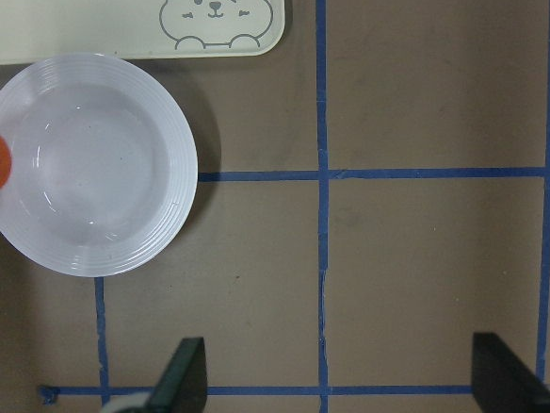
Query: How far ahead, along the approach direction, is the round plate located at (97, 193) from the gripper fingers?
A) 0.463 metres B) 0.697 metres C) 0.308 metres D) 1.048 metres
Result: C) 0.308 metres
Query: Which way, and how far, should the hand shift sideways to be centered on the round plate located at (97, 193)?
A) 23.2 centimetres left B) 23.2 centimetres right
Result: A) 23.2 centimetres left
